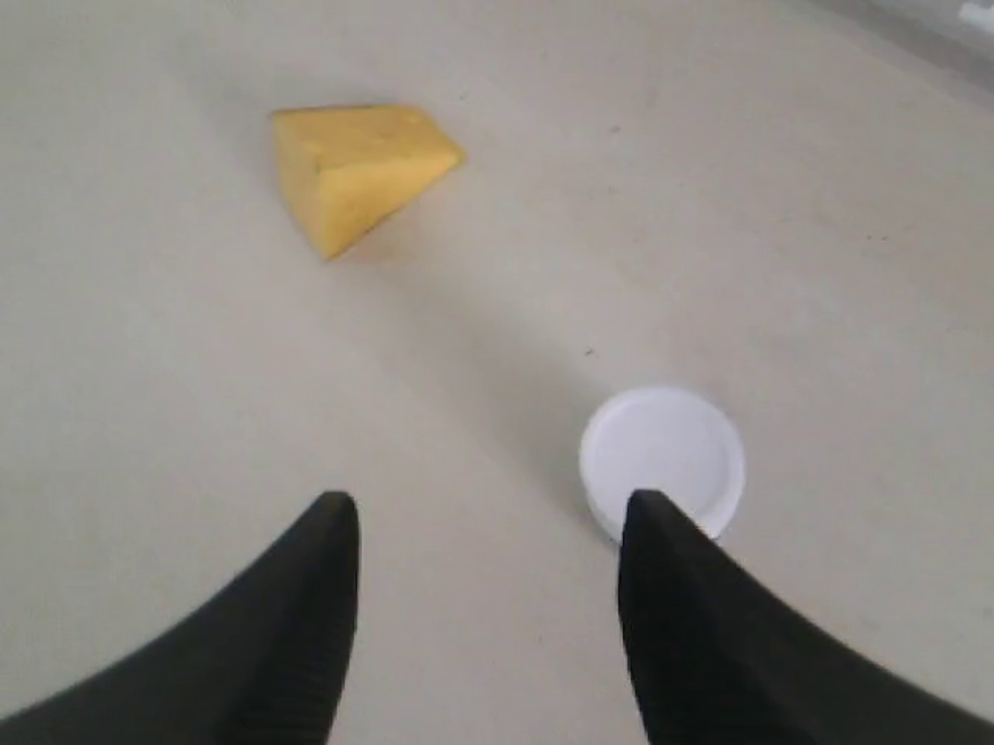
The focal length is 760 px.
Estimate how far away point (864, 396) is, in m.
0.246
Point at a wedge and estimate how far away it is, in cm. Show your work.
Pixel: (361, 173)
Opposite edges: (286, 199), (411, 106)
Size in the image = sqrt((411 - 286)^2 + (199 - 106)^2) = 156 px
True size ≈ 6.5 cm
Distance from the camera = focal length * true size / size in the image = 760 * 6.5 / 156 = 31.7 cm
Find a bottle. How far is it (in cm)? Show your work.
Pixel: (663, 453)
Opposite edges: (580, 467), (746, 459)
Size in the image = sqrt((746 - 580)^2 + (467 - 459)^2) = 166 px
True size ≈ 3.8 cm
Distance from the camera = focal length * true size / size in the image = 760 * 3.8 / 166 = 17.4 cm
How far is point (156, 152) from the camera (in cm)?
35.2
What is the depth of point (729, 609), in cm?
8.3
